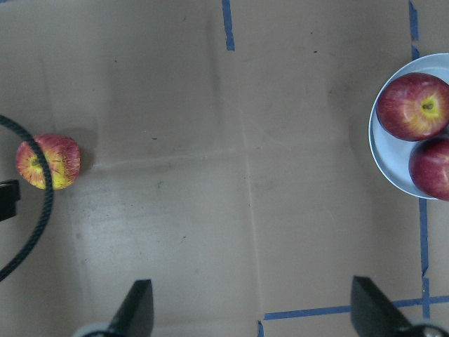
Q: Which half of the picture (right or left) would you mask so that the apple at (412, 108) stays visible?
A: left
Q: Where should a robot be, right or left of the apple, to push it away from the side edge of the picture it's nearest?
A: right
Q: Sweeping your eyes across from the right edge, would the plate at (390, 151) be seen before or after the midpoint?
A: before
